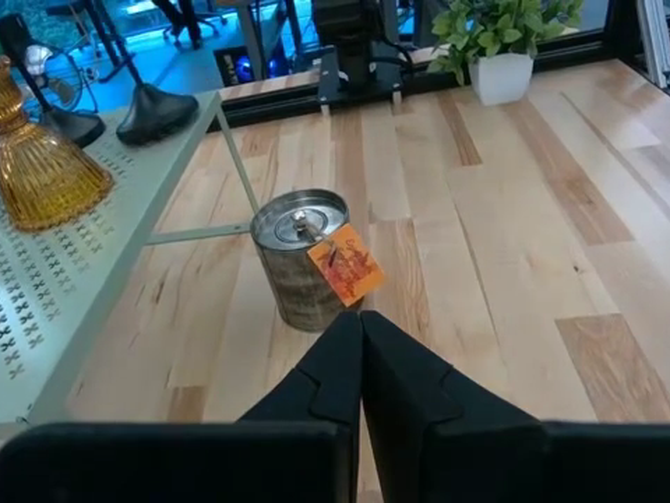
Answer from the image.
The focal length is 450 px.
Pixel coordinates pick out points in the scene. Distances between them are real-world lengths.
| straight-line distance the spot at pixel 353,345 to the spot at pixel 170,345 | 34 cm |
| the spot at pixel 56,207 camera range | 27 cm |
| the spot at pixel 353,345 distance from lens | 8 cm |
